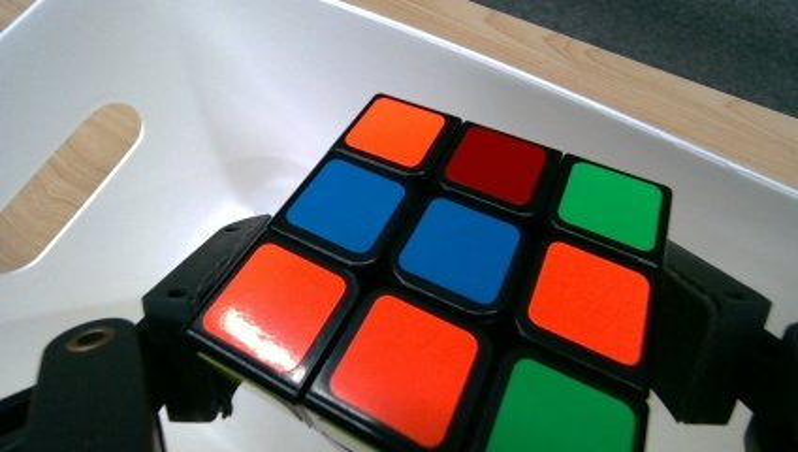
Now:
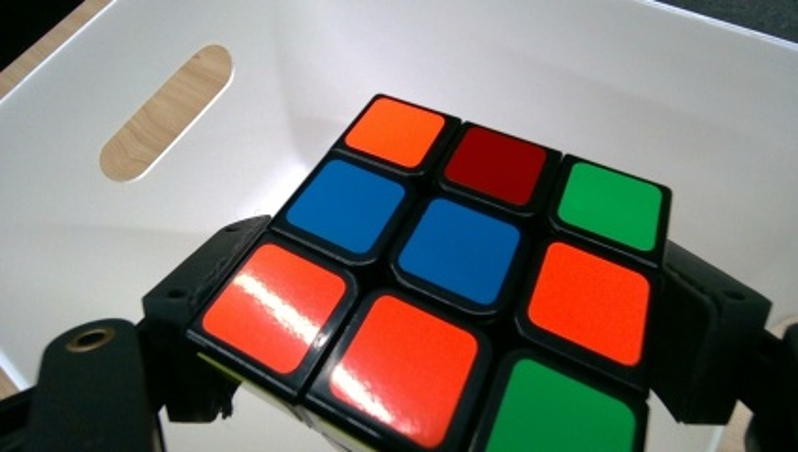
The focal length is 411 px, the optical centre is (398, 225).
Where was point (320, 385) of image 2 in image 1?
moved
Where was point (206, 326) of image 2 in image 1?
moved
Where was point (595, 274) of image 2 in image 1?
moved
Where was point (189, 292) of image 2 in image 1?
on the gripper
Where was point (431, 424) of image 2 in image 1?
moved
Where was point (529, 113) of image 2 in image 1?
hidden
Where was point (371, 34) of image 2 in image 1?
[300, 86]
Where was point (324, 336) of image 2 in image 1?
moved
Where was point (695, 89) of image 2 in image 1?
hidden
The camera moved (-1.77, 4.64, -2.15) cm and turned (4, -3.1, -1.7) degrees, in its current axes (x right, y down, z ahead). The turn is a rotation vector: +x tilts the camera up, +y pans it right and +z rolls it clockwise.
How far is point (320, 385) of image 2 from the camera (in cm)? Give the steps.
Match in image 1: it moved, so can't triangulate
Estimated depth ≈ 5.9 cm
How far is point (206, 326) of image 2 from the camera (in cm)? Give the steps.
Match in image 1: it moved, so can't triangulate
Estimated depth ≈ 6.4 cm
